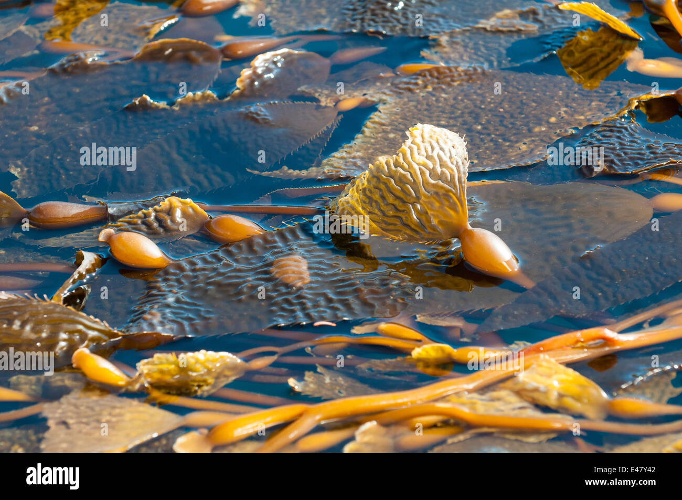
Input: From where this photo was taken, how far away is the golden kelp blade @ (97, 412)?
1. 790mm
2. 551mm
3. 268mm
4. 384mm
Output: 2. 551mm
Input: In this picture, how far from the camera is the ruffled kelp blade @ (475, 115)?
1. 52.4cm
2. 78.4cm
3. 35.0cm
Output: 2. 78.4cm
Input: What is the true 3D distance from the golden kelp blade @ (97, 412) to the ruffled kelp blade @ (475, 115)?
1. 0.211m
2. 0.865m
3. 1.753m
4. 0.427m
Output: 4. 0.427m
